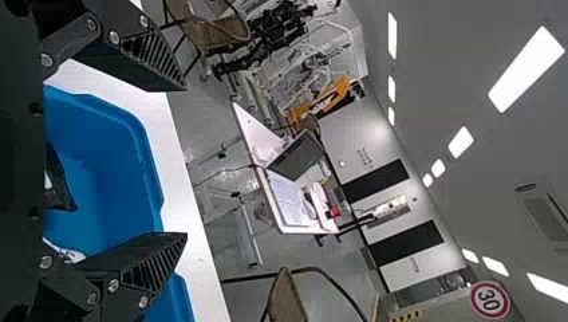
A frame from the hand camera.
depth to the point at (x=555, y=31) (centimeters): 211.6
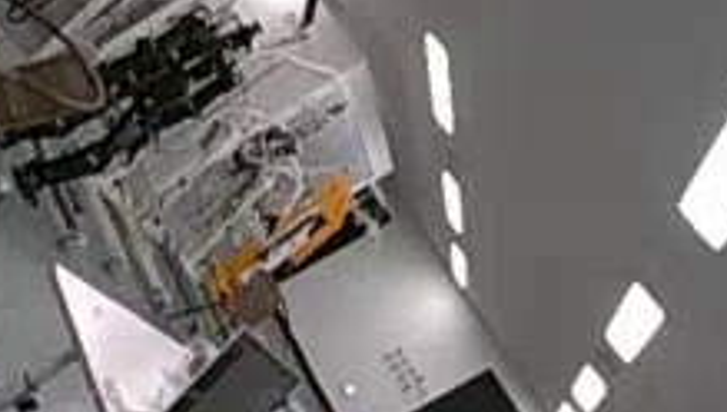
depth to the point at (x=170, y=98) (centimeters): 332.2
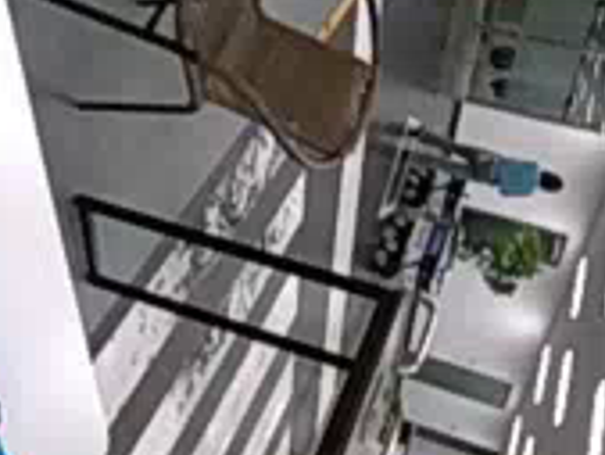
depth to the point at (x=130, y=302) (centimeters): 274.0
